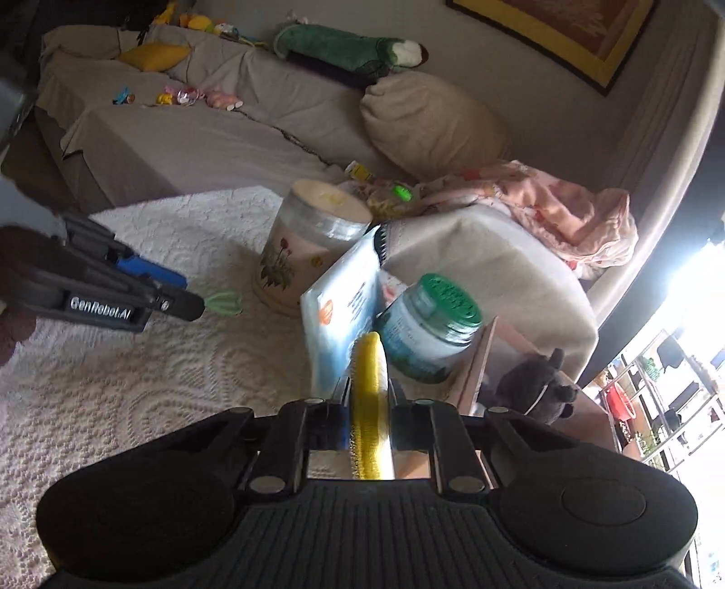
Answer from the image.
<question>If you stretched a string from the spot at pixel (147, 238) straight to the spot at pixel (356, 24), how long would it be?
A. 68.3 cm B. 259.3 cm C. 133.0 cm</question>
<answer>C</answer>
<question>quick check: the spot at pixel (608, 417) or the spot at pixel (333, 458) closer to cam?
A. the spot at pixel (333, 458) B. the spot at pixel (608, 417)</question>
<answer>A</answer>
<question>Estimate how far from the lens the spot at pixel (147, 238) is.
A. 56.9 cm B. 83.5 cm C. 38.8 cm D. 26.4 cm</question>
<answer>D</answer>
<question>For this image, determine the depth of the spot at pixel (280, 68).
A. 153.8 cm B. 63.9 cm C. 238.6 cm D. 99.1 cm</question>
<answer>D</answer>
<question>I'd like to know how much farther the spot at pixel (356, 24) is than the spot at pixel (548, 405) from where the camera is.
A. 75.5 cm B. 135.0 cm C. 431.6 cm D. 241.4 cm</question>
<answer>A</answer>
<question>How far away does the spot at pixel (581, 331) sit from the point where this was shot?
A. 72.5 cm B. 34.7 cm</question>
<answer>B</answer>
